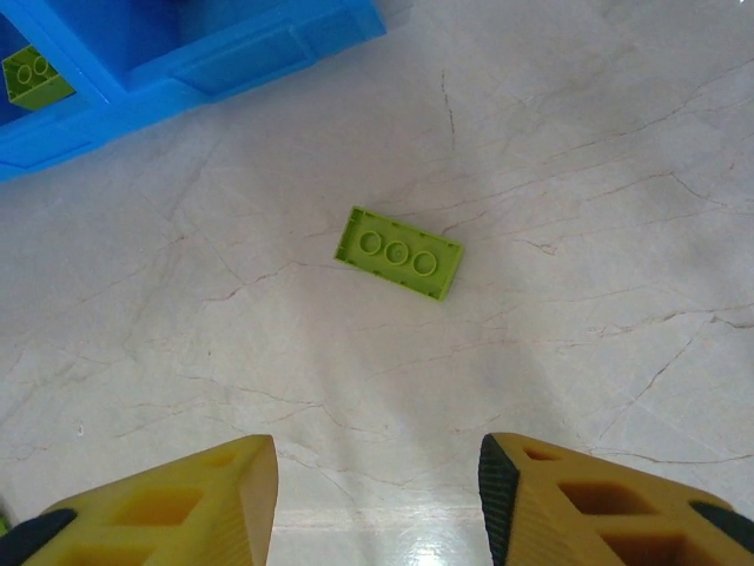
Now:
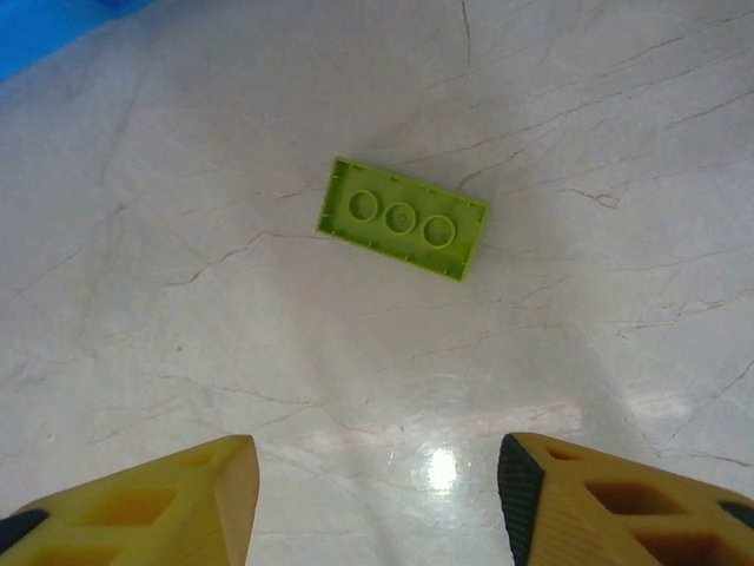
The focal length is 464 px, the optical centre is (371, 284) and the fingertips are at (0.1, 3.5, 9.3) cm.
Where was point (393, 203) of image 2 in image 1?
[393, 241]
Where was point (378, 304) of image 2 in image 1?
[375, 321]
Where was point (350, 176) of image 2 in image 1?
[362, 221]
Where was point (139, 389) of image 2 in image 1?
[168, 388]
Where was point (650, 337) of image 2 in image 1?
[581, 354]
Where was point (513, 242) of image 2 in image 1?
[479, 276]
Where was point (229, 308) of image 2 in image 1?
[256, 320]
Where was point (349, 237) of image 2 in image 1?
[357, 265]
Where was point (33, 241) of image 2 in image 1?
[104, 260]
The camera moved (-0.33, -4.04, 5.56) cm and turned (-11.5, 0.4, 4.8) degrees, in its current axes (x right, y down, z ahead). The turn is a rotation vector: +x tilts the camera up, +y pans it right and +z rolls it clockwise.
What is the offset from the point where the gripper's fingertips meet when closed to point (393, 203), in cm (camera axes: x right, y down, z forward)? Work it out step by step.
Match in image 1: (393, 241)
Lens distortion: small
With the camera's turn undone = (393, 241) rotated by (11.5, -0.4, -4.8) degrees = (383, 142)
Parallax in y = 142 − 203 = -61 px
Pixels from centre = 142 − 284 = -142 px
Depth = (focal length × move down − pixels from centre × move ahead) ÷ parallax = (464 × (-4.04) − (-142) × 5.56) ÷ (-61) = (-1874.56 − (-789.52)) ÷ (-61) = -1085.04 ÷ (-61) = 17.8 cm
Right of the camera = (x − centre x) × depth ÷ focal length = (393 − 371) × 17.8 ÷ 464 = 0.8 cm
Down from the camera = (y − centre y) × depth ÷ focal length = (203 − 284) × 17.8 ÷ 464 = -3.1 cm
Offset = (right, down, depth) − fingertips = (0.8, -3.1, 17.8) − (0.1, 3.5, 9.3) = (0.7, -6.6, 8.5) cm
Between the fingers? no
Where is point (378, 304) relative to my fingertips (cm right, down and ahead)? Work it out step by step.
Match in image 1: (375, 321)
Lens distortion: small
With the camera's turn undone = (375, 321) rotated by (11.5, -0.4, -4.8) degrees = (371, 227)
Parallax in y = 227 − 304 = -77 px
Pixels from centre = 227 − 284 = -57 px
Depth = (focal length × move down − pixels from centre × move ahead) ÷ parallax = (464 × (-4.04) − (-57) × 5.56) ÷ (-77) = (-1874.56 − (-316.92)) ÷ (-77) = -1557.64 ÷ (-77) = 20.2 cm
Right of the camera = (x − centre x) × depth ÷ focal length = (378 − 371) × 20.2 ÷ 464 = 0.3 cm
Down from the camera = (y − centre y) × depth ÷ focal length = (304 − 284) × 20.2 ÷ 464 = 0.9 cm
Offset = (right, down, depth) − fingertips = (0.3, 0.9, 20.2) − (0.1, 3.5, 9.3) = (0.2, -2.6, 10.9) cm
Between the fingers? no
